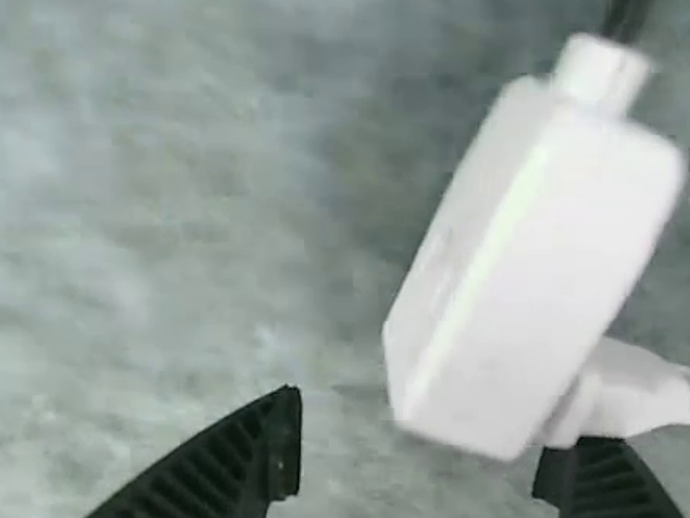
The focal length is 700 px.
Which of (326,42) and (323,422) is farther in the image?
(323,422)

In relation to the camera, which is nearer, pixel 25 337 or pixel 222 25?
pixel 222 25

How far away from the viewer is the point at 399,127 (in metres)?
0.116

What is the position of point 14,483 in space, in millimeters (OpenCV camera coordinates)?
(-75, 51, 156)

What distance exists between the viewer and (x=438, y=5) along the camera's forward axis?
0.108 metres

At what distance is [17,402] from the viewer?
146 millimetres

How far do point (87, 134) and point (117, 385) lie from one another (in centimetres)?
5.2

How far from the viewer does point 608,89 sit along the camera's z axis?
8.3cm

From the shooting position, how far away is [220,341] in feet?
0.447

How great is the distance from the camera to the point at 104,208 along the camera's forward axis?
12.6cm

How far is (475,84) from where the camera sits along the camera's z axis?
11.2 cm

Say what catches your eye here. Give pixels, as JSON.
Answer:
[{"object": "white block", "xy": [529, 281]}]

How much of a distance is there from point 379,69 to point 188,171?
0.037 meters

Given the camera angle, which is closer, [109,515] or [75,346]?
[109,515]

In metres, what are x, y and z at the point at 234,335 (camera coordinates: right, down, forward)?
(-0.021, 0.015, 0.135)

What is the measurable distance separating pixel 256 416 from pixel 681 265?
7.9 cm

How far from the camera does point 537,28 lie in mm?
108
